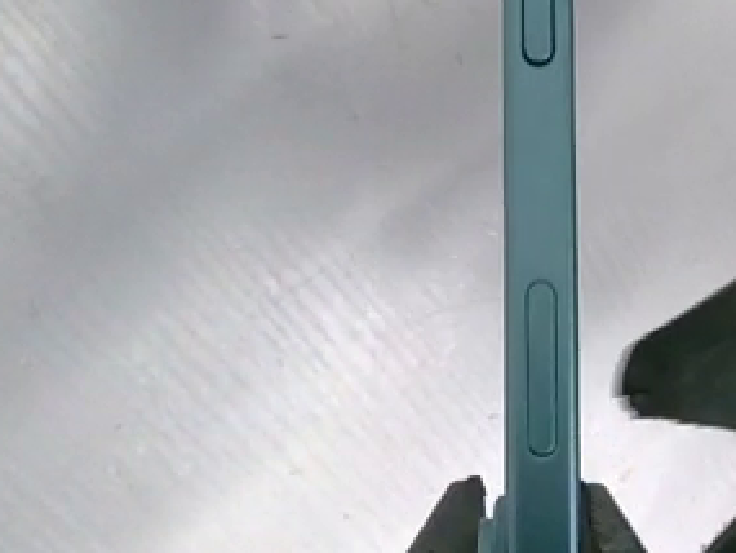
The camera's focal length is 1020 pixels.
(1) Give the depth of the surface at (x=244, y=257) relative to the camera. In centimeters, please. No need to be exact. Digits only.
Solution: 26
(2) Could you work out the distance between the surface at (x=109, y=438) and the surface at (x=339, y=94), in centimeters? No need to be exact. Digits only.
Solution: 10
(3) Locate the phone and estimate the distance from the camera (centimeters).
Solution: (x=535, y=140), 11 cm
